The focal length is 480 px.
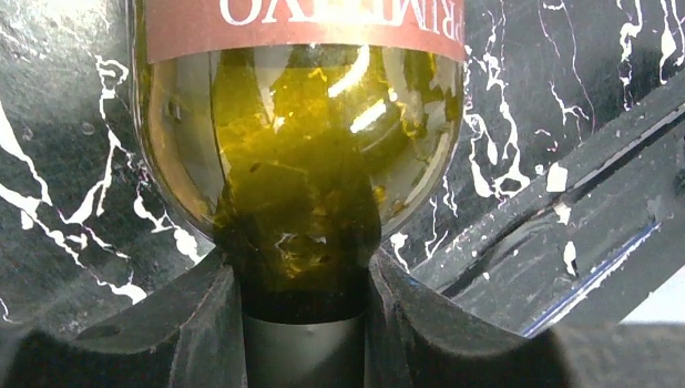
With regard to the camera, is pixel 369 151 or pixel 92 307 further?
pixel 92 307

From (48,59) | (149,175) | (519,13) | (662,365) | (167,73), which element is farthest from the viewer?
(519,13)

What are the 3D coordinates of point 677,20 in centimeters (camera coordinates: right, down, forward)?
(23.2, -12.0, 34.3)

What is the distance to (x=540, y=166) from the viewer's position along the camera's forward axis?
31.5 centimetres

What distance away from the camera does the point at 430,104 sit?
92 mm

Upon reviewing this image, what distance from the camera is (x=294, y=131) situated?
81 mm

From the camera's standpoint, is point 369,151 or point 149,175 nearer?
point 369,151

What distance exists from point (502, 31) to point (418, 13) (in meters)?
0.22

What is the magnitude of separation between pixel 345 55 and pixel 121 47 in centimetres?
14.9

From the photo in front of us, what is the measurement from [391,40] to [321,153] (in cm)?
2.3

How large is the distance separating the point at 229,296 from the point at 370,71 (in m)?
0.06

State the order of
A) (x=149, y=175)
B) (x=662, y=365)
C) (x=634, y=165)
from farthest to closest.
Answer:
(x=634, y=165), (x=149, y=175), (x=662, y=365)

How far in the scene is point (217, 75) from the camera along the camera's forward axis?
78mm

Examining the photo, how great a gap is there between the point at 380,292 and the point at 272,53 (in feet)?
0.16

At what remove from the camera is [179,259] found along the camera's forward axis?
22.1cm

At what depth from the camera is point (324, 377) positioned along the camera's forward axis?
9.9cm

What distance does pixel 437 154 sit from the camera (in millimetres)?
101

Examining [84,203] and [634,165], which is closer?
[84,203]

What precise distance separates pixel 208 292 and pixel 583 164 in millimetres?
312

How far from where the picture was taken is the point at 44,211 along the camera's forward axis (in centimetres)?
19.0

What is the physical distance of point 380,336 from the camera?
0.09 m

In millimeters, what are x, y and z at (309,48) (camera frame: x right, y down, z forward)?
(-5, -24, 77)

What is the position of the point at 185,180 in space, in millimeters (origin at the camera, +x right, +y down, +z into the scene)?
(-30, -3, 88)
